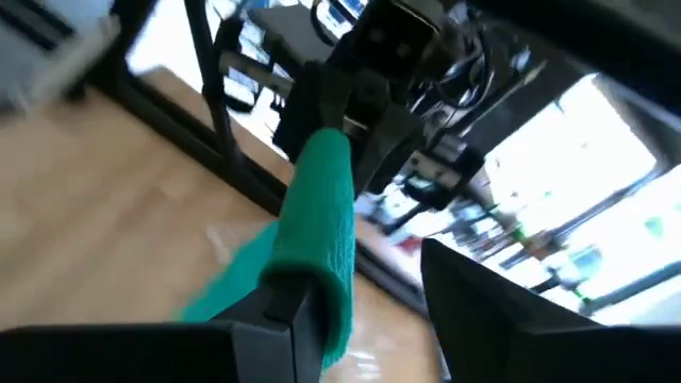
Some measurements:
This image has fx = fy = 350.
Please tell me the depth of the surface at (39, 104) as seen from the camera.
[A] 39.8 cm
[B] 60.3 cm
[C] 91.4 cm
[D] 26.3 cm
A
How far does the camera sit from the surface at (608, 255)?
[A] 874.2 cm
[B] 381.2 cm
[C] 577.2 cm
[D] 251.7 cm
B
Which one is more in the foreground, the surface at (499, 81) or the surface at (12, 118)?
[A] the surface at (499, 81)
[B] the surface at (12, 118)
B
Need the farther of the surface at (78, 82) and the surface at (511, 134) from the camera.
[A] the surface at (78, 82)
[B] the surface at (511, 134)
B
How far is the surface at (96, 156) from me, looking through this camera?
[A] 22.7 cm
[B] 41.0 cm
B
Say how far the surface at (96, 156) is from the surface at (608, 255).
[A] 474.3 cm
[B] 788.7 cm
A
